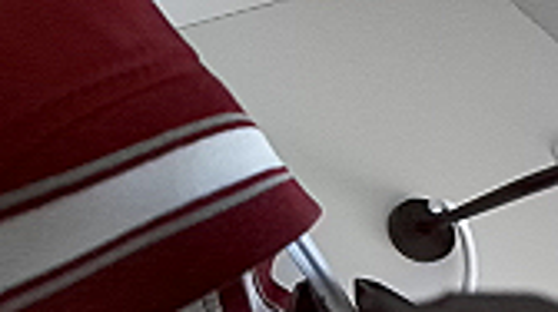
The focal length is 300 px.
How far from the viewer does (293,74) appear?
259 millimetres

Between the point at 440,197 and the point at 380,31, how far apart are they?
17.0 cm

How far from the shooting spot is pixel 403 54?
0.917 ft

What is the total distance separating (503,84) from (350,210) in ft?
0.655

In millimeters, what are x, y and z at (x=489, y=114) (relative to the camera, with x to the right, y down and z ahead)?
(187, -44, 258)

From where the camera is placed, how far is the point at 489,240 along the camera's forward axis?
8.36 inches

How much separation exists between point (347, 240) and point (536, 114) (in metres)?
0.216

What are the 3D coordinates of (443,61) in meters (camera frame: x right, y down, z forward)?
(0.159, -0.097, 0.280)

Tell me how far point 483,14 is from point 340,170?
24.9cm

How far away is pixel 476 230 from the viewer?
0.214 meters

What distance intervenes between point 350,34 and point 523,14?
0.200 meters

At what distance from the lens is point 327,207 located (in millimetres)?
211

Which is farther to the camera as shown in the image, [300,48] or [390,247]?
[300,48]

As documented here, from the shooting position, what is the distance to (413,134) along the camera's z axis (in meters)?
0.243

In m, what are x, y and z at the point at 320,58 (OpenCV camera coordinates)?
(0.041, -0.097, 0.270)

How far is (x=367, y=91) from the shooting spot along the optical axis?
25.8 cm

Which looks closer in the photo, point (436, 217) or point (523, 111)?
point (436, 217)

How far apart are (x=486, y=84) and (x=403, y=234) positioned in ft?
0.572

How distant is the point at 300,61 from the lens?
0.873ft

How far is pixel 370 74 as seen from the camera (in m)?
0.266

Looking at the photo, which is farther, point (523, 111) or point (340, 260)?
point (523, 111)
